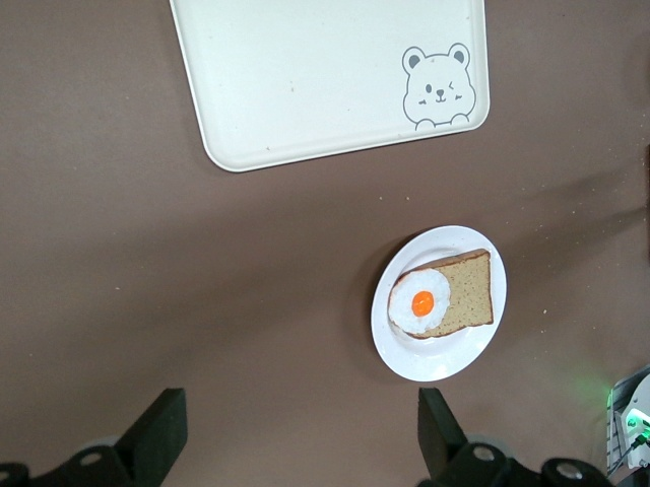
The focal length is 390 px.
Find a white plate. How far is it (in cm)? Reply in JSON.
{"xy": [434, 359], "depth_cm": 56.5}
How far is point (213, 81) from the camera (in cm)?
40.4
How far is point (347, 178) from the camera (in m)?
0.48
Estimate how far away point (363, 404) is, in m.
0.56
